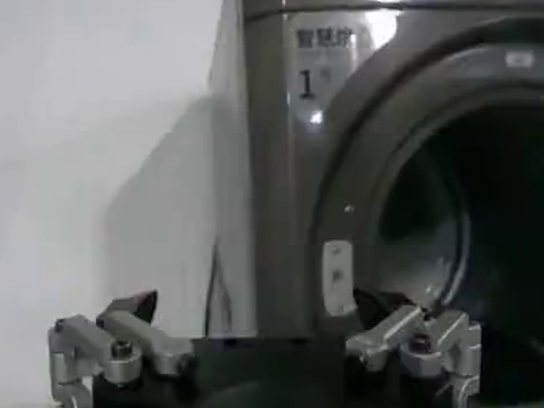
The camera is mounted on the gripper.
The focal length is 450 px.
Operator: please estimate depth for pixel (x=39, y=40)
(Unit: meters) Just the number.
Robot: 1.180
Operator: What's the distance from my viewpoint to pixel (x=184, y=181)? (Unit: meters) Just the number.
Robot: 1.252
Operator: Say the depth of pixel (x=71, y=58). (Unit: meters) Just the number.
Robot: 1.196
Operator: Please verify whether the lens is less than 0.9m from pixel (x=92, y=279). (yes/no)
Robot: No.
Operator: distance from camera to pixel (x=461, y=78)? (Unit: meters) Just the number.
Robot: 0.553
